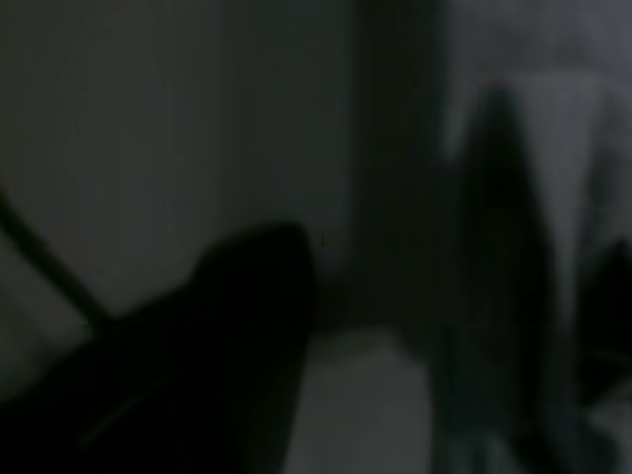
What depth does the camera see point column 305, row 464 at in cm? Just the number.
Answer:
12.3
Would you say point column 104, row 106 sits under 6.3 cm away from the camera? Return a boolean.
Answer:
false
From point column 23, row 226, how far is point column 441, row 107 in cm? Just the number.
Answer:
7.0
